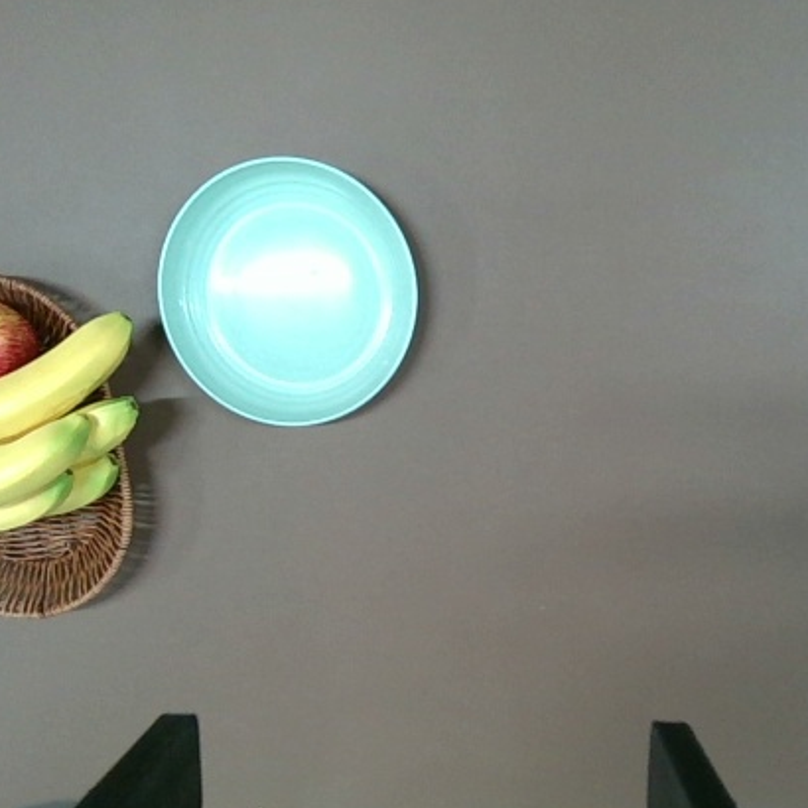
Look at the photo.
**Question:** For a two-finger grasp, how wide is the plate @ (x=284, y=280), in cm? Round it. Don't use digits.
**Answer:** Twenty centimetres.

**Question:** How far is the plate @ (x=284, y=280) from me, looking through this camera, in cm? Round it. Don't use digits.
**Answer:** Fifty-nine centimetres.

